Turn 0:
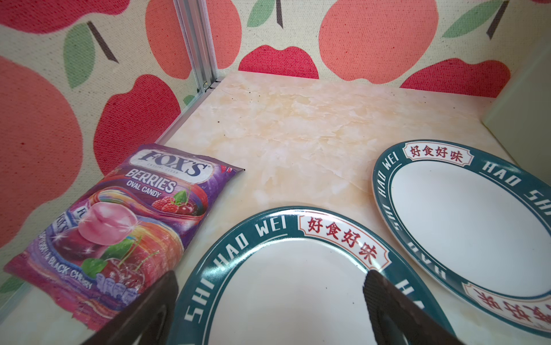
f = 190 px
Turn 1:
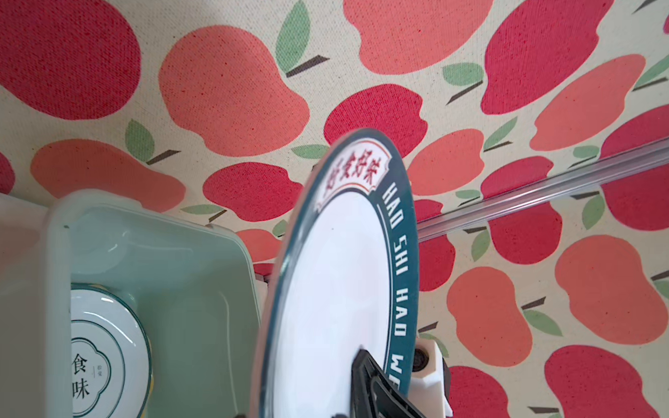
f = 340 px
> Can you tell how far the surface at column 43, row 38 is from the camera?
around 24.6 cm
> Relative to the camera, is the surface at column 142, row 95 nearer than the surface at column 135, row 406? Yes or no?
yes
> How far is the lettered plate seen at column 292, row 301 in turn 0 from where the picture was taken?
around 14.2 cm
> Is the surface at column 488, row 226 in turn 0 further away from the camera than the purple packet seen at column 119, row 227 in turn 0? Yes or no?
yes
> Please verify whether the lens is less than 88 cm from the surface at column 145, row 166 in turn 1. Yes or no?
yes
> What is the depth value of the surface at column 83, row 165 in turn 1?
around 36.5 cm
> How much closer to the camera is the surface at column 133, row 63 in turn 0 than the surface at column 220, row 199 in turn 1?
23.5 cm
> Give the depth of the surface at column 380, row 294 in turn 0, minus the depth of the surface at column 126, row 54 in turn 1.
-19.9 cm
